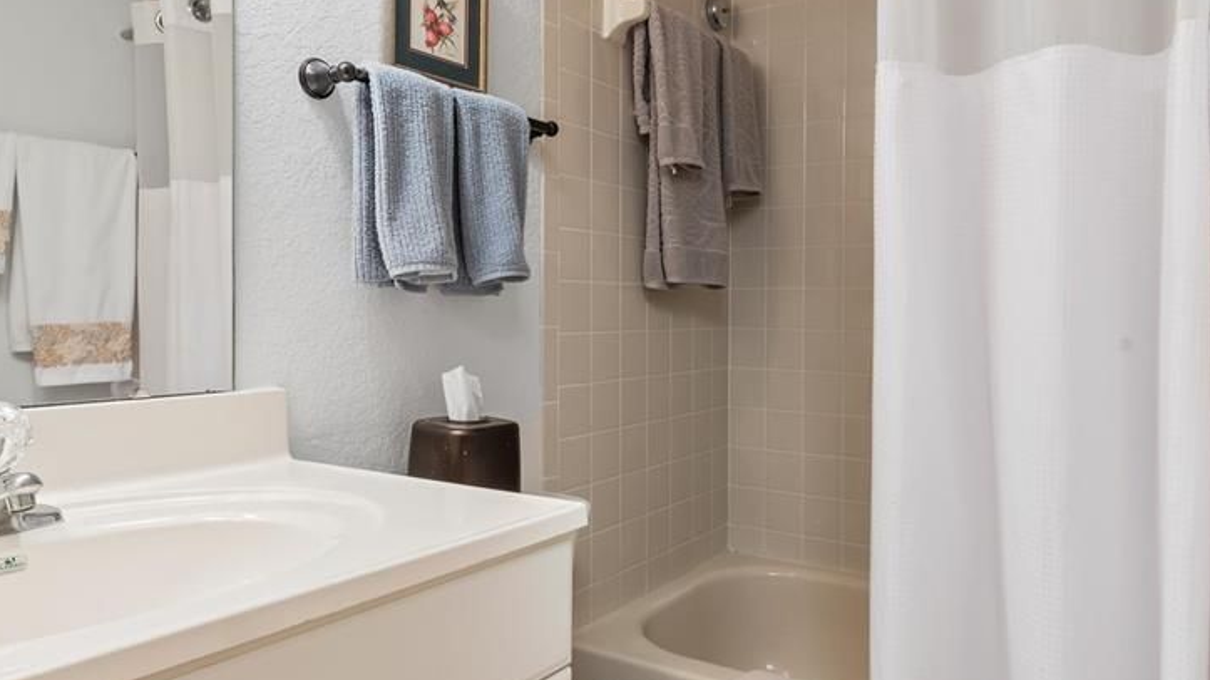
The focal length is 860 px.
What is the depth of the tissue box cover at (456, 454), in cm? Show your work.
Edge pixels: (408, 444), (521, 456)
True size ≈ 16.3 cm
Size in the image = sqrt((521 - 408)^2 + (456 - 444)^2) = 114 px
Distance = focal length * true size / size in the image = 860 * 16.3 / 114 = 123.0 cm
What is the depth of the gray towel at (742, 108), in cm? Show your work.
Edge pixels: (740, 47), (745, 198)
True size ≈ 36.5 cm
Size in the image = sqrt((745 - 740)^2 + (198 - 47)^2) = 151 px
Distance = focal length * true size / size in the image = 860 * 36.5 / 151 = 207.9 cm
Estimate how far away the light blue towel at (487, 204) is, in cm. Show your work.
Edge pixels: (492, 96), (492, 291)
True size ≈ 29.6 cm
Size in the image = 291 - 96 = 195 px
Distance = focal length * true size / size in the image = 860 * 29.6 / 195 = 130.5 cm
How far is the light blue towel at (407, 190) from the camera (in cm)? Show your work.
Edge pixels: (404, 70), (410, 287)
True size ≈ 29.9 cm
Size in the image = sqrt((410 - 404)^2 + (287 - 70)^2) = 217 px
Distance = focal length * true size / size in the image = 860 * 29.9 / 217 = 118.5 cm
